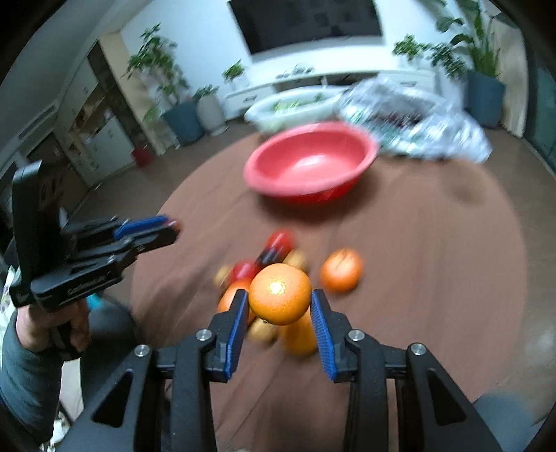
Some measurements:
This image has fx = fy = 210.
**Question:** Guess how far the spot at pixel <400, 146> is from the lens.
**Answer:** About 10.5 inches from the camera.

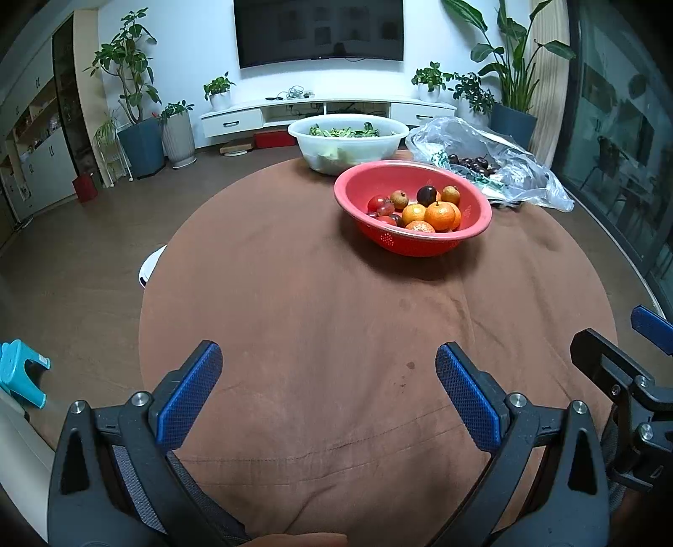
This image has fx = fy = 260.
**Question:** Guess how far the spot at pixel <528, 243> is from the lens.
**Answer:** About 13.0 inches from the camera.

